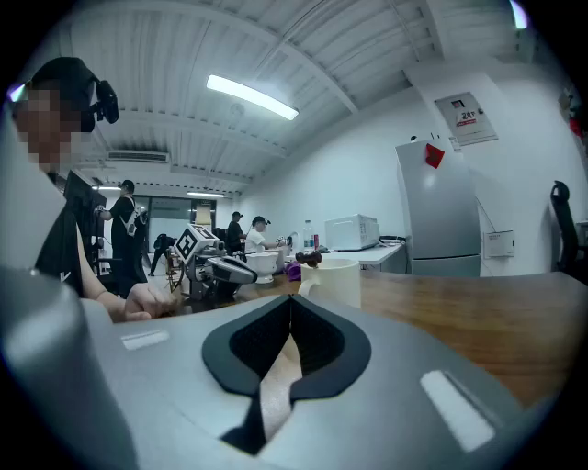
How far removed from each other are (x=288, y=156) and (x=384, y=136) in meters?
1.905

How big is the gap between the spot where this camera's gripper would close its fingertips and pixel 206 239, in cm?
25.0

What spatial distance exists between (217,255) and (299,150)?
2.697m

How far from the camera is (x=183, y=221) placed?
3.718 metres

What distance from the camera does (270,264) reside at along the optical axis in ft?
1.334

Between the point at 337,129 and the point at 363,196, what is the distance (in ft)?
3.825

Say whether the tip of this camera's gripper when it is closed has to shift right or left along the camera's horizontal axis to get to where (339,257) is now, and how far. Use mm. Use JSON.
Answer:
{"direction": "right", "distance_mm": 262}

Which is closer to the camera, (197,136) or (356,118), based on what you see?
(356,118)

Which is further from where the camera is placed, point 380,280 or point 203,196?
point 203,196

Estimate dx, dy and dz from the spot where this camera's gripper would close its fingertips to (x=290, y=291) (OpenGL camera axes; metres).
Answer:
(0.001, -0.097, -0.226)

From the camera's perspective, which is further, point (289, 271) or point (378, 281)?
point (289, 271)

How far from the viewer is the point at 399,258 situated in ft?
3.770

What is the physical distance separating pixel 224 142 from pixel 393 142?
2.907 m

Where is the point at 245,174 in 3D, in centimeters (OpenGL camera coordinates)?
(-133.8, 161.0, -364.9)

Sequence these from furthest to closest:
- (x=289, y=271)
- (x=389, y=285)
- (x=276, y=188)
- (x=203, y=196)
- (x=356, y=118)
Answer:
(x=203, y=196)
(x=276, y=188)
(x=356, y=118)
(x=289, y=271)
(x=389, y=285)

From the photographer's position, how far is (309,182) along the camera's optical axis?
2.243m

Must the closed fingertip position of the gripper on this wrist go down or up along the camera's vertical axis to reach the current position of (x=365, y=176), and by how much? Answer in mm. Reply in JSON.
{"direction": "up", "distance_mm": 728}

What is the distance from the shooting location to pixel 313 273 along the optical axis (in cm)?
16.1

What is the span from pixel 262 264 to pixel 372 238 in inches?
37.60

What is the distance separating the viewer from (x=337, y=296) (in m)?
0.148

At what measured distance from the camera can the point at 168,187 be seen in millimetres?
3453

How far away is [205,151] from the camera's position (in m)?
2.542

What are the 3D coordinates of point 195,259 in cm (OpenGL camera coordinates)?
(-19.8, -5.6, -24.4)

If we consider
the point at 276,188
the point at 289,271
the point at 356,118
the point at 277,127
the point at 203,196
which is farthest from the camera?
the point at 203,196

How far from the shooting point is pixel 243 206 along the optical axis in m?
4.313

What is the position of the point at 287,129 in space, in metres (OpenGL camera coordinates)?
(-0.108, 1.811, -2.141)

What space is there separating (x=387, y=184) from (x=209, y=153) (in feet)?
11.477
